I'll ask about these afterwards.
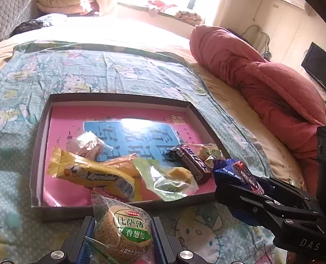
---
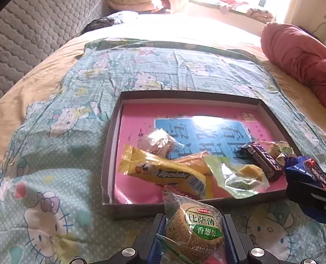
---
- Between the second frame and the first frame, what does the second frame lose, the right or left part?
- Right
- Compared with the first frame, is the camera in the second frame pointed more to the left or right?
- Left
